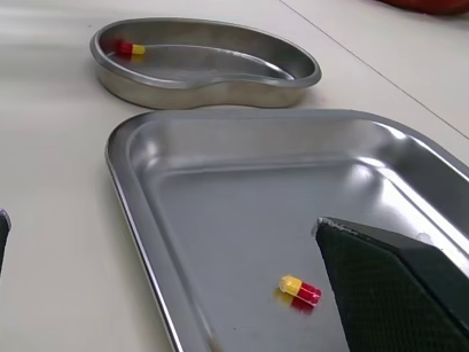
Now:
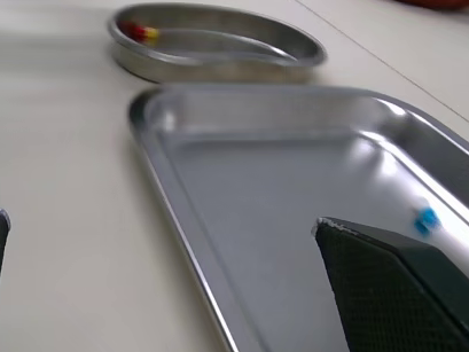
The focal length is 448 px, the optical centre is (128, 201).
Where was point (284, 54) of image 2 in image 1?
[279, 70]
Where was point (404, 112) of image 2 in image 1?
[404, 136]
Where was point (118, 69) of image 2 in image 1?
[102, 91]
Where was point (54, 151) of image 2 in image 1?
[28, 190]
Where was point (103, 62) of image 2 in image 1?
[87, 83]
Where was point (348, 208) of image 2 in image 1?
hidden
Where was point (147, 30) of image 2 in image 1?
[133, 47]
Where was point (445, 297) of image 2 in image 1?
on the gripper
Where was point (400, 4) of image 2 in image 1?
[398, 9]
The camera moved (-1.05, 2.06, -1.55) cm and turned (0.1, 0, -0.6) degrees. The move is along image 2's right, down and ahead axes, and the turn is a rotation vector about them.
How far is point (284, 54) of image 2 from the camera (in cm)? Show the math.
In image 1: (279, 70)
Lens distortion: small
Without the rotation = (279, 70) rotated by (-0.1, 0, 0.6) degrees = (280, 72)
Shift in y = 72 − 54 = 18 px
Pixels from centre = 72 − 201 = -129 px
Depth = (focal length × move down − pixels from centre × move ahead) / shift = (448 × 2.06 − (-129) × (-1.55)) / 18 = (922.88 − 199.95) / 18 = 722.93 / 18 = 40.2 cm
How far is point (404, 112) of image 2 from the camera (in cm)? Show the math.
In image 1: (404, 136)
Lens distortion: too large to triangulate
Depth by eye ≈ 29.8 cm
